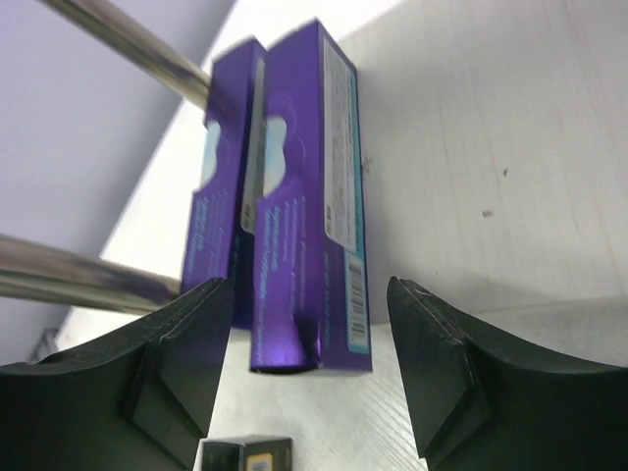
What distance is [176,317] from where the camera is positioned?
0.10m

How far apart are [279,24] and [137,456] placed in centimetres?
44.6

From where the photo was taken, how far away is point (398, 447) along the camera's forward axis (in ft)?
0.73

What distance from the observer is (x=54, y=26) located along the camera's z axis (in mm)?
440

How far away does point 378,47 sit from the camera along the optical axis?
23.4cm

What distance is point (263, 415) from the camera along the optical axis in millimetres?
285

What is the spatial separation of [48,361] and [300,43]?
0.19m

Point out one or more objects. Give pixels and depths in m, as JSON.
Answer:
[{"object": "purple cartons", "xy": [305, 196], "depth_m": 0.173}]

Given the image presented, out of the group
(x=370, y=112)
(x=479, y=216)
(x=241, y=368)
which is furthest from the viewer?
(x=241, y=368)

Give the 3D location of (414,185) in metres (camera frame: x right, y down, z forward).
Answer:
(0.051, -0.024, 0.192)

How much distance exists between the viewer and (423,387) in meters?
0.11

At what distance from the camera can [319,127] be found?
0.18 meters

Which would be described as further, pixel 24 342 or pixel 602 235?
pixel 24 342

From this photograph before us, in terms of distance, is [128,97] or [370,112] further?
[128,97]

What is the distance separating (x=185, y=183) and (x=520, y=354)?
418mm

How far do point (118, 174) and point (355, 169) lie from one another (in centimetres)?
46.8

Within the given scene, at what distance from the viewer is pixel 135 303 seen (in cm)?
20.3

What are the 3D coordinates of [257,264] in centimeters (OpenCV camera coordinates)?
(-2.5, 1.4, 17.6)
